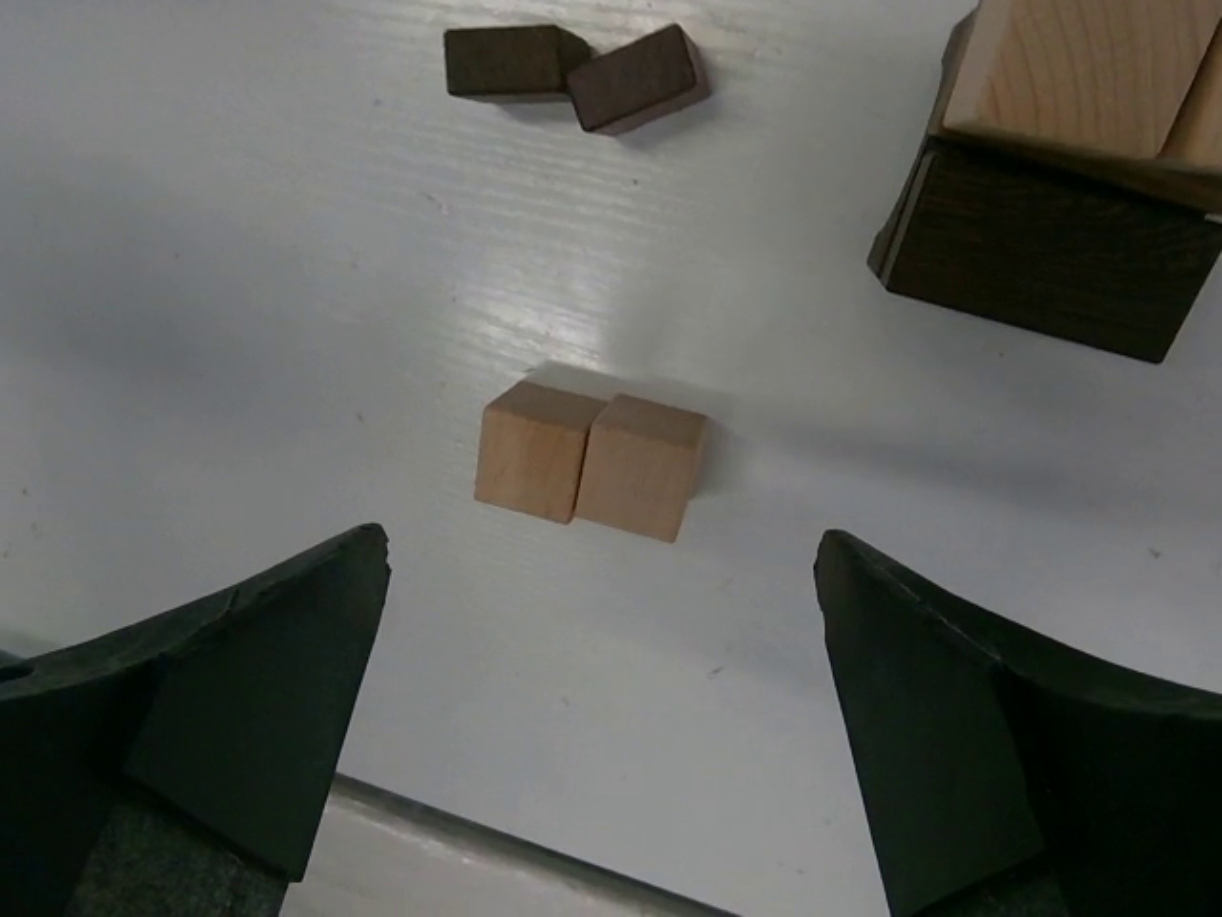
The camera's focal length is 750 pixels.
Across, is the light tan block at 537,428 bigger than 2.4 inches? No
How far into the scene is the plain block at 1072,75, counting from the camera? Approximately 4.7 inches
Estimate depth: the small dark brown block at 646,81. Approximately 6.8 inches
